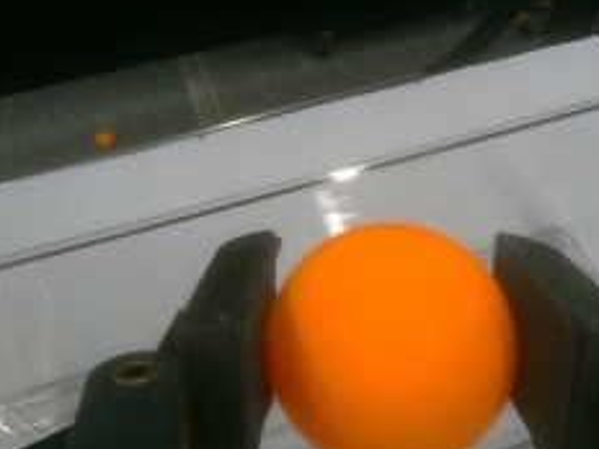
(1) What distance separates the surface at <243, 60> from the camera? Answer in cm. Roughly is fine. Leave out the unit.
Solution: 137
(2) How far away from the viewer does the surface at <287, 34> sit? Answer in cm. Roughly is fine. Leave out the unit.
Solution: 142
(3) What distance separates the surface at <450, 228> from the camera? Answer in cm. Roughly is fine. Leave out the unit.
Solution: 25
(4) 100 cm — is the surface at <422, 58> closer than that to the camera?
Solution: No
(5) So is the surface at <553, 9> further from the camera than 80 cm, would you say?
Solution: Yes
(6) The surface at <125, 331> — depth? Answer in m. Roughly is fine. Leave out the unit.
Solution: 0.23
